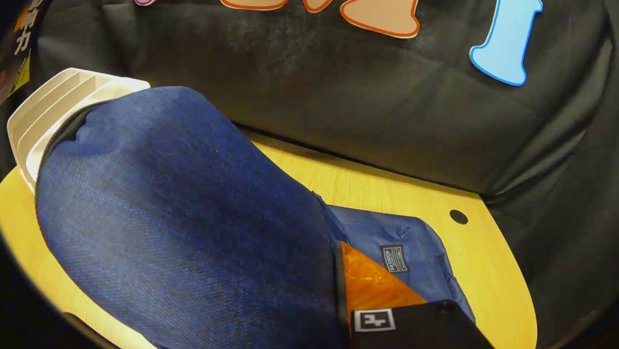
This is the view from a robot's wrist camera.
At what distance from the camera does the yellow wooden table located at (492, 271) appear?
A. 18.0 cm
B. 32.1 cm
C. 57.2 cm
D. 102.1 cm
B. 32.1 cm
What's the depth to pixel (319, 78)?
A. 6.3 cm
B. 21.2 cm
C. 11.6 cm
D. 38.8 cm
D. 38.8 cm
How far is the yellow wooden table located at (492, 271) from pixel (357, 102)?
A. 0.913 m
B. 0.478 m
B. 0.478 m
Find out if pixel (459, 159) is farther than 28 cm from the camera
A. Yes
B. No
A. Yes
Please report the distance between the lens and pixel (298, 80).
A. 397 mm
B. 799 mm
A. 397 mm
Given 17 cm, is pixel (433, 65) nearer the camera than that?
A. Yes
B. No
B. No
